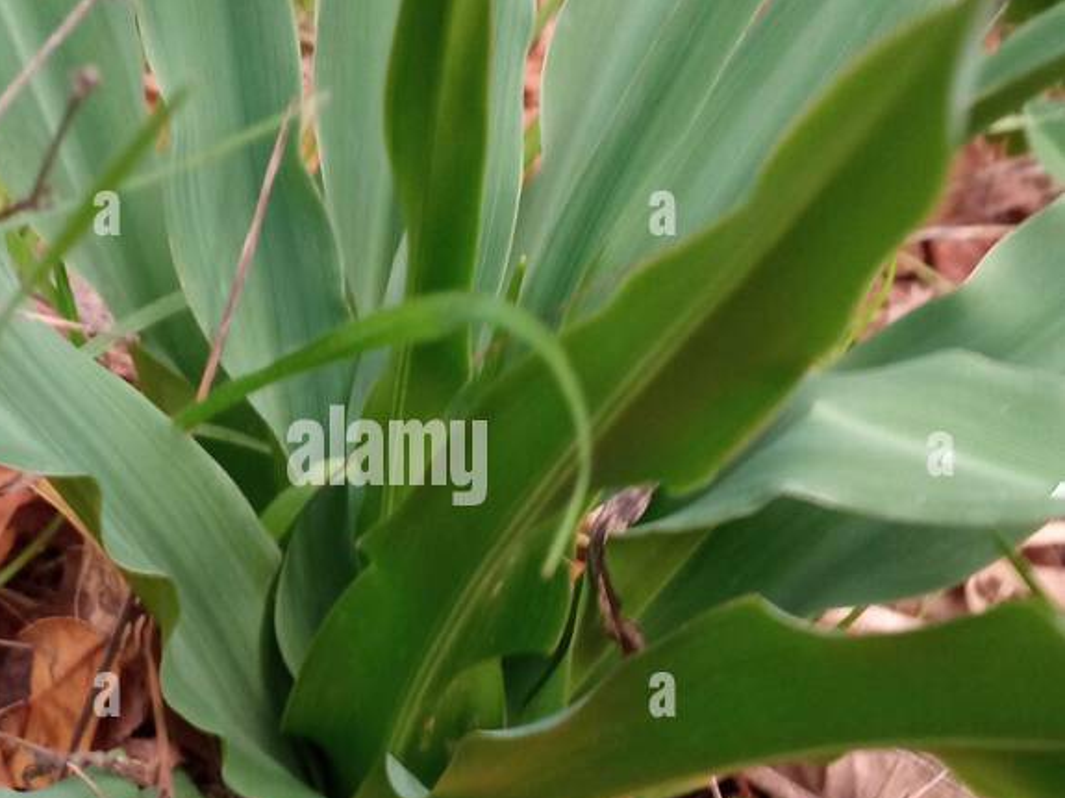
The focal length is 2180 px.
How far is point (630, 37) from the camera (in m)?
0.640
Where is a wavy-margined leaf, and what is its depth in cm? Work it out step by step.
Pixel: (638, 404)
Endpoints: (313, 735), (964, 10)
Span in pixels = √((964 − 313)² + (735 − 10)²) = 974 px
Real span ≈ 21.0 cm
Depth = focal length × real span ÷ span in pixels = 2180 × 21.0 ÷ 974 = 47.0 cm
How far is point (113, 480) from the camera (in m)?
0.574
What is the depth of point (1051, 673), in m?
0.467
